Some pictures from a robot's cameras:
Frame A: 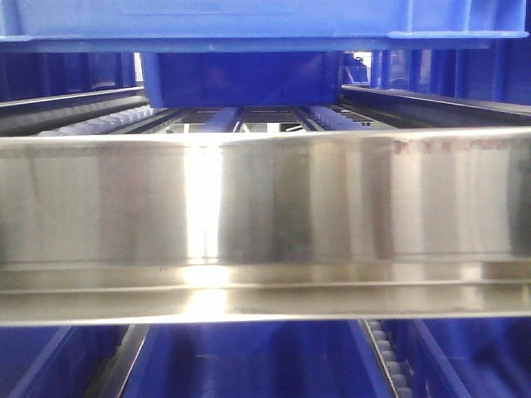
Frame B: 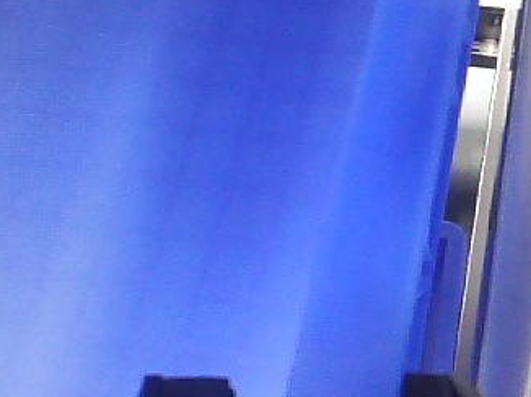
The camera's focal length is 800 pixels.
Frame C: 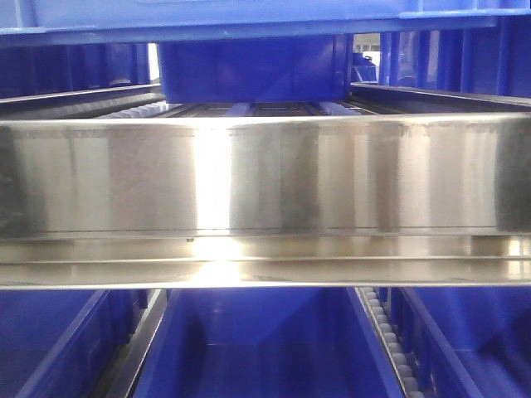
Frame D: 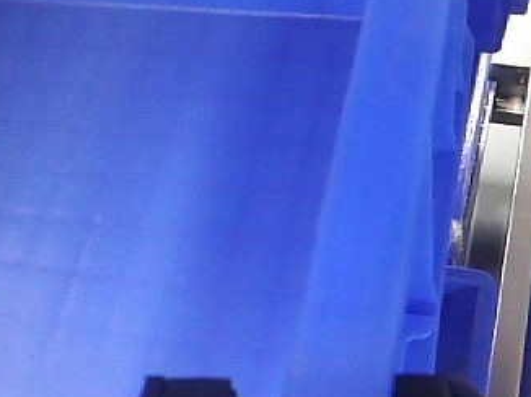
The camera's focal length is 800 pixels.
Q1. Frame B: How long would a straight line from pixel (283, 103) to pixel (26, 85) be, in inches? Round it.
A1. 4

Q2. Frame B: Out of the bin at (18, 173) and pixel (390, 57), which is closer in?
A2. pixel (390, 57)

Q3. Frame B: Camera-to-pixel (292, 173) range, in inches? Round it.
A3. 12

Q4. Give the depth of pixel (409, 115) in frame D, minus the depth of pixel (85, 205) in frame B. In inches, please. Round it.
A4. -7

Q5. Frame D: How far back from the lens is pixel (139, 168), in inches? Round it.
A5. 13

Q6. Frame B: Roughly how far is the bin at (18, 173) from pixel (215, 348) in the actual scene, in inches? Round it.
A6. 4

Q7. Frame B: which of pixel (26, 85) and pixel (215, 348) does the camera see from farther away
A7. pixel (26, 85)

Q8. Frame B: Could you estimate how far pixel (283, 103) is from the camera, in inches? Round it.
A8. 13

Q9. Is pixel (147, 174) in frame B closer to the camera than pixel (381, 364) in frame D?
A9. No

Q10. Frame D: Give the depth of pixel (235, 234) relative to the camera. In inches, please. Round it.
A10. 12

